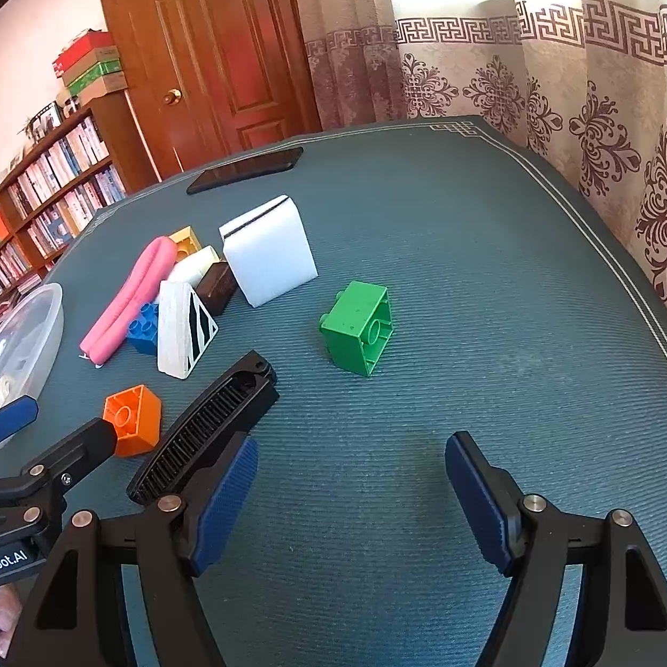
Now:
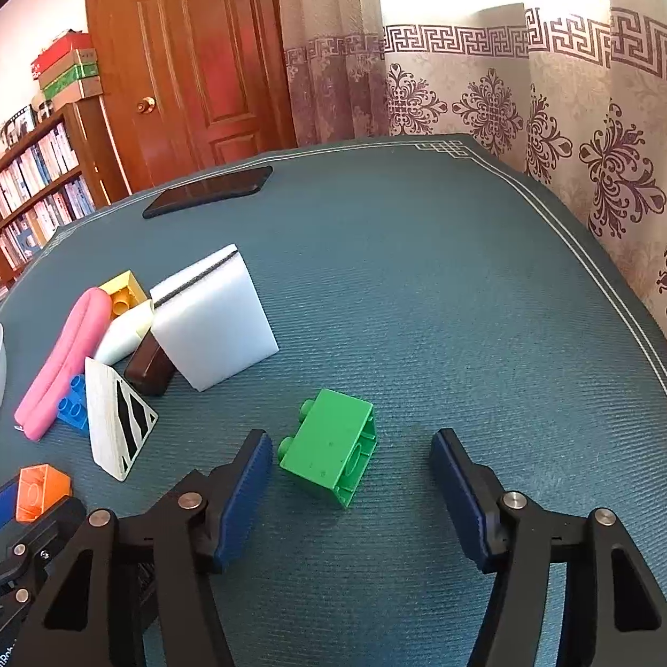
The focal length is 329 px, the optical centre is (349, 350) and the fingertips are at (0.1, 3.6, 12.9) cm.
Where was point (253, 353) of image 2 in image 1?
[299, 276]
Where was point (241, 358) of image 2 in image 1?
[290, 280]
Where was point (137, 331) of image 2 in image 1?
[199, 270]
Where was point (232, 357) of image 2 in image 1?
[283, 278]
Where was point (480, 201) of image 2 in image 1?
[483, 170]
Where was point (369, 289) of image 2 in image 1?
[389, 233]
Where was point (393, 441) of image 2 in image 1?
[406, 330]
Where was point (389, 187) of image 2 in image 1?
[406, 162]
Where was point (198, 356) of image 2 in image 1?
[257, 276]
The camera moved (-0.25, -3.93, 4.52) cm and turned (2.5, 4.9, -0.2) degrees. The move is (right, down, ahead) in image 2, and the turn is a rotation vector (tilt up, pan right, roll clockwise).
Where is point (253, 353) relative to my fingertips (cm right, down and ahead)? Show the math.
Same point in image 1: (299, 276)
Lens distortion: small
Corrected for the turn = (299, 276) rotated by (-2.5, -4.9, 0.2) degrees = (271, 290)
Parallax in y = 290 − 353 = -63 px
Pixels from centre = 290 − 350 = -60 px
Depth = (focal length × move down − pixels from centre × move ahead) ÷ parallax = (329 × (-3.93) − (-60) × 4.52) ÷ (-63) = (-1292.97 − (-271.2)) ÷ (-63) = -1021.77 ÷ (-63) = 16.2 cm
Right of the camera = (x − centre x) × depth ÷ focal length = (253 − 349) × 16.2 ÷ 329 = -4.7 cm
Down from the camera = (y − centre y) × depth ÷ focal length = (353 − 350) × 16.2 ÷ 329 = 0.1 cm
Offset = (right, down, depth) − fingertips = (-4.7, 0.1, 16.2) − (0.1, 3.6, 12.9) = (-4.8, -3.5, 3.3) cm
Between the fingers? no
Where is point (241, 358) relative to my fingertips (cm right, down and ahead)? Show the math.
Same point in image 1: (290, 280)
Lens distortion: small
Corrected for the turn = (290, 280) rotated by (-2.5, -4.9, 0.2) degrees = (261, 293)
Parallax in y = 293 − 358 = -65 px
Pixels from centre = 293 − 350 = -57 px
Depth = (focal length × move down − pixels from centre × move ahead) ÷ parallax = (329 × (-3.93) − (-57) × 4.52) ÷ (-65) = (-1292.97 − (-257.64)) ÷ (-65) = -1035.33 ÷ (-65) = 15.9 cm
Right of the camera ≈ -5.4 cm
Down from the camera ≈ 0.4 cm
Offset = (right, down, depth) − fingertips = (-5.4, 0.4, 15.9) − (0.1, 3.6, 12.9) = (-5.5, -3.2, 3.0) cm
Between the fingers? no
